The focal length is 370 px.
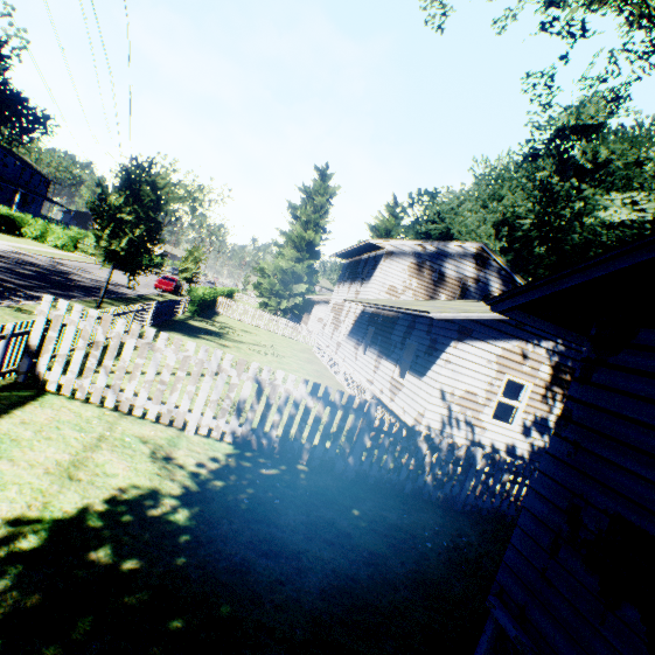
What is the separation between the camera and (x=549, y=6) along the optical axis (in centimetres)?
1336

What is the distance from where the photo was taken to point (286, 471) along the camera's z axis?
26.7ft

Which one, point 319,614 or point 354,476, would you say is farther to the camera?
point 354,476

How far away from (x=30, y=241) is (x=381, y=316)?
39.6 m

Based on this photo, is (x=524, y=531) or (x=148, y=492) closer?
(x=524, y=531)

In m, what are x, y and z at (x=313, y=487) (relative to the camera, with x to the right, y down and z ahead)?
(-0.30, 3.32, 7.86)

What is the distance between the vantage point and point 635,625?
10.6ft

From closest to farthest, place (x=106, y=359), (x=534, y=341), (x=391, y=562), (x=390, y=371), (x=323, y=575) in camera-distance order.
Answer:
(x=323, y=575)
(x=391, y=562)
(x=106, y=359)
(x=534, y=341)
(x=390, y=371)

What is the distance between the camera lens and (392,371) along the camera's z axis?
1491 cm

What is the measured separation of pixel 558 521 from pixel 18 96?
4044 inches

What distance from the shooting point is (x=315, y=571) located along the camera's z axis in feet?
17.7

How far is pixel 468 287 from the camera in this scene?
73.5 ft

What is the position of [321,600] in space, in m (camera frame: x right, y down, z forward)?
(-0.08, 3.52, 4.92)

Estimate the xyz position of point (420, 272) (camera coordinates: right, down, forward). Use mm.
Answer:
(5356, -3196, 21744)

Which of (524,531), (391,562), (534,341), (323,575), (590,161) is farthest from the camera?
(590,161)

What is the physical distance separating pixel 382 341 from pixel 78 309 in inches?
483

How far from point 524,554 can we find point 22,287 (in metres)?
19.8

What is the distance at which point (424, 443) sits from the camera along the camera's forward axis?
9149 mm

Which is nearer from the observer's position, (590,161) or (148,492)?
(148,492)

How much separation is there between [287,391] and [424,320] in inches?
284

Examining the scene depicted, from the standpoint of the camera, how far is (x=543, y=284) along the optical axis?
15.3 feet

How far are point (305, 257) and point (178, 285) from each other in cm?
1865

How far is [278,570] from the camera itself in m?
5.14
